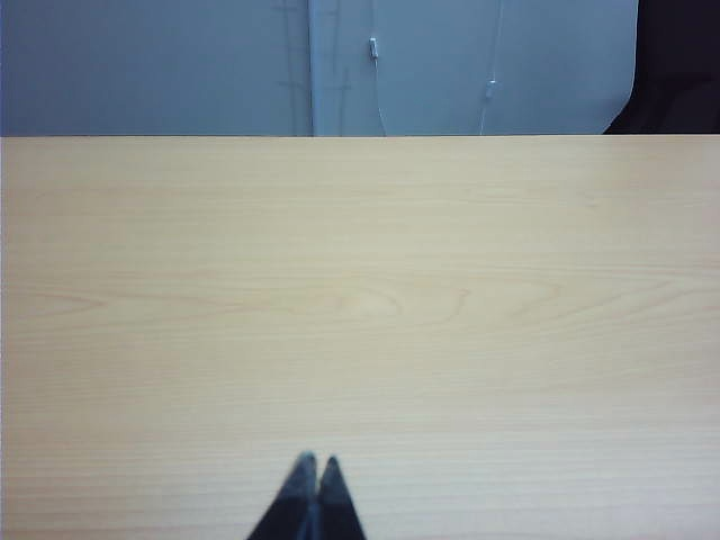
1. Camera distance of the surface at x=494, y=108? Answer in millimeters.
Close to 1886 mm.
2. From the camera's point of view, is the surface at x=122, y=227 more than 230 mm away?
Yes
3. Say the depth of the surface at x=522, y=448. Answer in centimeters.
Approximately 27.1 cm.
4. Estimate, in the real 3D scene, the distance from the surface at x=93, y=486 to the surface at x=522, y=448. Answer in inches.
My estimate is 8.5 in.
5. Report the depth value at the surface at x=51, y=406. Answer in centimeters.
29.0 cm, roughly.
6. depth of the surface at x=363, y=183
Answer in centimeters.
55.9 cm.
